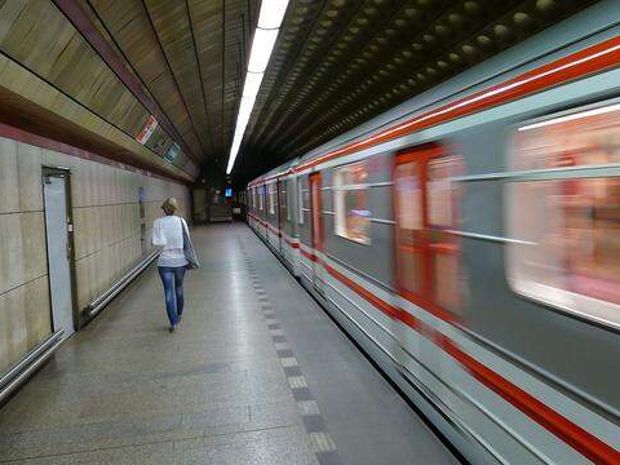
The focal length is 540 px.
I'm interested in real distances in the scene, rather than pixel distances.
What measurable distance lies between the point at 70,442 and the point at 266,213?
513 inches

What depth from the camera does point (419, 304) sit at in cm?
362

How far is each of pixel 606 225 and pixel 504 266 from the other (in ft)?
2.19

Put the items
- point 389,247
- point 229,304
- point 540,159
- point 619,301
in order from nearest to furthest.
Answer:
1. point 619,301
2. point 540,159
3. point 389,247
4. point 229,304

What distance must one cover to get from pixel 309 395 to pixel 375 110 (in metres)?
9.28

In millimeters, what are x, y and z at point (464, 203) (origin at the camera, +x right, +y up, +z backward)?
(805, 152, -2786)

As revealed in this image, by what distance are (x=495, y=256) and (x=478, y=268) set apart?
182 mm

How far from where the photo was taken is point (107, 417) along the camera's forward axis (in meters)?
4.11

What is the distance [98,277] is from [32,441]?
4735mm

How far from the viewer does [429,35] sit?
735 cm

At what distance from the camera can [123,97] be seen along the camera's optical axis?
777 cm

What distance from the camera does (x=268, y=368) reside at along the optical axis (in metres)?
5.04

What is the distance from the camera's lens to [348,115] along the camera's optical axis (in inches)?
565

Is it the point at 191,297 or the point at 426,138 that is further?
the point at 191,297

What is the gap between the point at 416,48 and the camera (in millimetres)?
7985

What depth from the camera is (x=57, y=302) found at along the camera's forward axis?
6.29 meters

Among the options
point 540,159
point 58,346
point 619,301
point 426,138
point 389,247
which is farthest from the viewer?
point 58,346

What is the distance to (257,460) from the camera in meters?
3.31

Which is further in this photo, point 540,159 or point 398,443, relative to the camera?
point 398,443

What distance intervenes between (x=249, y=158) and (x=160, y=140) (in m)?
25.6

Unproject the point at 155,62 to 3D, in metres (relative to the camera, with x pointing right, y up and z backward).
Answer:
(-2.28, 2.51, -8.11)

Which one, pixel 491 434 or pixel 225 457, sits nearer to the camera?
pixel 491 434

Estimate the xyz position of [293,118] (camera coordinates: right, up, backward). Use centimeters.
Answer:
(-49, 353, -1674)
